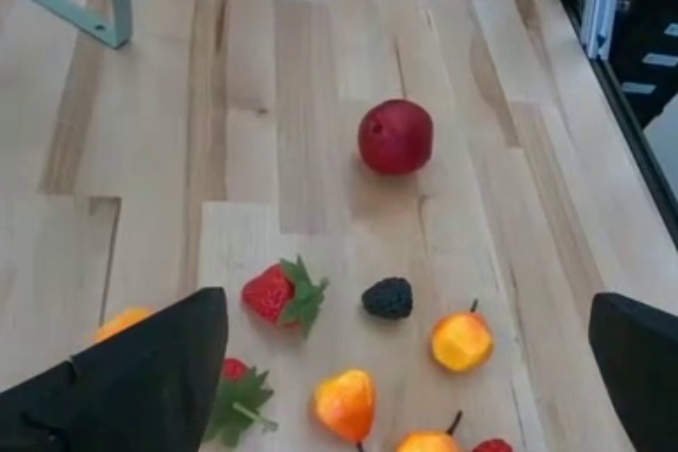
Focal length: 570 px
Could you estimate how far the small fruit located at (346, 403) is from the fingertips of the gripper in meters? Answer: About 0.160 m from the small fruit located at (346, 403).
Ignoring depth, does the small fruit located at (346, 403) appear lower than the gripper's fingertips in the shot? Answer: Yes.
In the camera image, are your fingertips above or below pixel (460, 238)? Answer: The fingertips appear below pixel (460, 238) in the camera image.
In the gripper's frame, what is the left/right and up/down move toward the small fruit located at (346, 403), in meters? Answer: The alignment correction needed for the small fruit located at (346, 403) in the tool frame is 0.016 m to the left and 0.111 m down.
